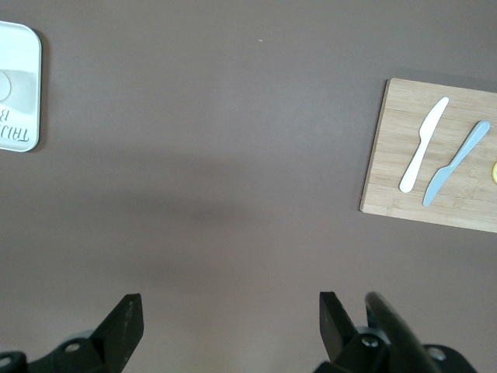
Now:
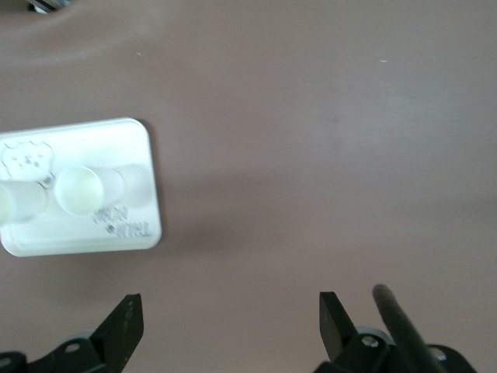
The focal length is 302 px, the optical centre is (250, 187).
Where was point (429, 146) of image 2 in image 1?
[281, 123]
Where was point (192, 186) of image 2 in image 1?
[75, 106]
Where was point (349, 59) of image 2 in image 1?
[233, 30]
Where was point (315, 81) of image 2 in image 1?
[200, 41]
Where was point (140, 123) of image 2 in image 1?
[35, 33]
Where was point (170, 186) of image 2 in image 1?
[55, 101]
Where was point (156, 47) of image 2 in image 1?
out of view
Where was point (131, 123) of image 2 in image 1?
[24, 31]
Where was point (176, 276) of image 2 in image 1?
[46, 184]
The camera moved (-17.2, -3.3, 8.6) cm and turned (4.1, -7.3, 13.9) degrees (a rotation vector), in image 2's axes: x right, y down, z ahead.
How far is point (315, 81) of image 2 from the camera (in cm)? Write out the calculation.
Same point in image 1: (200, 41)
Lens distortion: small
Corrected for the turn = (200, 41) rotated by (-4.1, 7.3, -13.9) degrees = (210, 80)
Disparity in x = 210 - 315 = -105 px
Pixels from centre = 210 - 250 = -40 px
Depth = (focal length × move right - pixels from centre × move ahead) / disparity = (302 × (-17.2) - (-40) × 8.6) / (-105) = (-5194.4 - (-344)) / (-105) = -4850.4 / (-105) = 46.2 cm
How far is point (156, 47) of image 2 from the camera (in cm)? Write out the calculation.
Same point in image 1: out of view, so can't triangulate
Depth ≈ 48.0 cm
